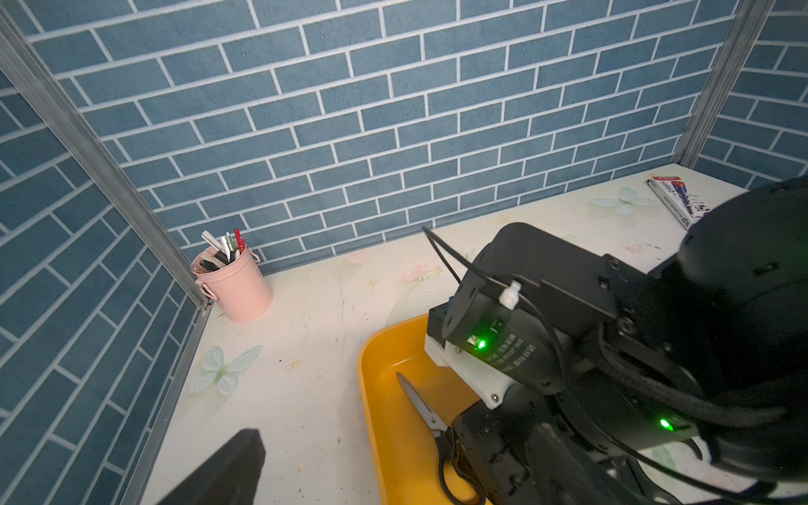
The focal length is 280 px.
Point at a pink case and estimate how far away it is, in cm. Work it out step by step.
Pixel: (237, 286)
Endpoints: (225, 266), (252, 318)
Apparent size = sqrt((252 - 225)^2 + (318 - 266)^2) = 59 px
Real size ≈ 10.8 cm
Distance = focal length * real size / apparent size = 280 * 10.8 / 59 = 51.3 cm
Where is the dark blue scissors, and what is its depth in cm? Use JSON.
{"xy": [419, 404], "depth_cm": 35.2}
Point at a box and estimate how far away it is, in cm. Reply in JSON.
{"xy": [688, 209], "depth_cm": 53.7}
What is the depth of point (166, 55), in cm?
42.5
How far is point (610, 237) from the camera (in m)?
0.537
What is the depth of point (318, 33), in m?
0.443
